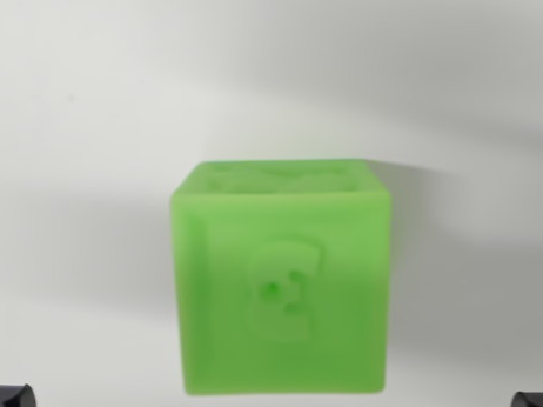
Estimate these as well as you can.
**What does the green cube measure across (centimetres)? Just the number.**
5.2

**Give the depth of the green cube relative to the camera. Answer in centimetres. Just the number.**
14.5

